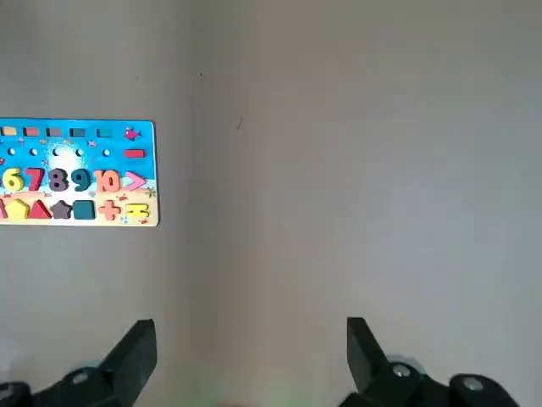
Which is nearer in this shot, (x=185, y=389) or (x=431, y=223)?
(x=431, y=223)

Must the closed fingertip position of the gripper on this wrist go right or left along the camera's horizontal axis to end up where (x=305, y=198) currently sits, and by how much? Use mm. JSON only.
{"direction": "right", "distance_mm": 65}

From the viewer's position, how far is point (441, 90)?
1.715 feet

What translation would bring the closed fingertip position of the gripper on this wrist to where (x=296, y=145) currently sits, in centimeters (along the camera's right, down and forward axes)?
(5.0, -15.4, 39.0)

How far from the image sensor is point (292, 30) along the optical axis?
50.7 centimetres

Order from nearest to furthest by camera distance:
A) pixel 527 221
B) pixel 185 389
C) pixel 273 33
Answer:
pixel 273 33 → pixel 527 221 → pixel 185 389

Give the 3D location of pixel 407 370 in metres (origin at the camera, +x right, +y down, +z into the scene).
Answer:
(0.039, 0.048, 0.095)

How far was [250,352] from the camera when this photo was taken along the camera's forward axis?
613 millimetres

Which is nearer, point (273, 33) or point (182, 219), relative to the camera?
point (273, 33)

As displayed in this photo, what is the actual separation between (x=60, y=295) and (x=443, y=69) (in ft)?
2.500

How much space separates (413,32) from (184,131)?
39.5 centimetres

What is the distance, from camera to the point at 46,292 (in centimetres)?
59.0

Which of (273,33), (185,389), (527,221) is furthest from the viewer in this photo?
(185,389)

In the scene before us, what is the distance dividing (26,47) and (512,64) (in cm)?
76.6

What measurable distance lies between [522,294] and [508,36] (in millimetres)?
441

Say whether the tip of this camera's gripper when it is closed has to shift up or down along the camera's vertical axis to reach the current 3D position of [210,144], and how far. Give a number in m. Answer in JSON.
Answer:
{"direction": "up", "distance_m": 0.155}

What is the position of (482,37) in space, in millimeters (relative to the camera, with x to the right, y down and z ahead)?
(328, -261, 507)

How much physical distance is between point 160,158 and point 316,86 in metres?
0.282

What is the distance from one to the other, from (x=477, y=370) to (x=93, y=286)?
0.733 meters

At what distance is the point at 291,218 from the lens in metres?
0.567

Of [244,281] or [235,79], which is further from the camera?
[244,281]

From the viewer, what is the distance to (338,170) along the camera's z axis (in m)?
0.551

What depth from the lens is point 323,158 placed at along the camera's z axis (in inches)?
21.59

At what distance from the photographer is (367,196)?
559mm

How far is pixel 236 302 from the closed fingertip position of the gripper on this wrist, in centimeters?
45.9

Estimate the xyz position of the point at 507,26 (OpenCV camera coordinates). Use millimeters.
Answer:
(364, -275, 504)

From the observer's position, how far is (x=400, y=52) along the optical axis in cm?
51.2
